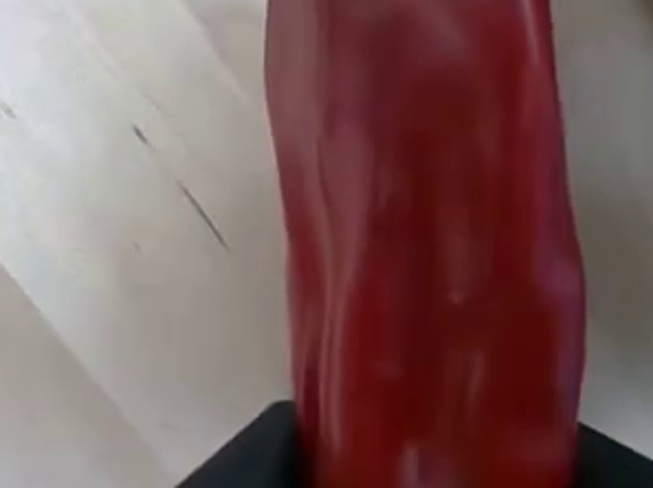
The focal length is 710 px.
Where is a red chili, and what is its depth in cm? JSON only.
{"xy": [427, 256], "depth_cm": 7.3}
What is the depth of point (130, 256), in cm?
9.5
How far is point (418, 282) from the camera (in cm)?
7.4
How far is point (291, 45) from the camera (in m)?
0.078
